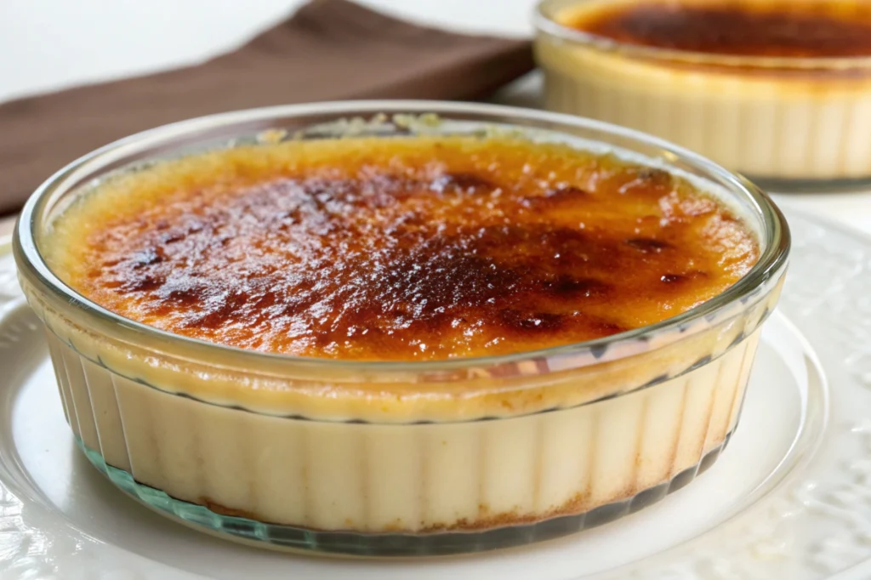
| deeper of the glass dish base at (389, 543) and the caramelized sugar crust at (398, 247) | The caramelized sugar crust. |
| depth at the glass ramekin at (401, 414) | 8.5 inches. |
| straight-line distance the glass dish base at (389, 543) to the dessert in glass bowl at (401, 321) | 1.3 inches. |
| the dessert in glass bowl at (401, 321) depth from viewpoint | 9.3 inches. |
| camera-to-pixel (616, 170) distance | 11.8 inches. |
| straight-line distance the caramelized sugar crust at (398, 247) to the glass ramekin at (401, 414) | 2.2 inches. |
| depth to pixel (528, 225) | 10.8 inches. |
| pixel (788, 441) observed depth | 10.0 inches. |
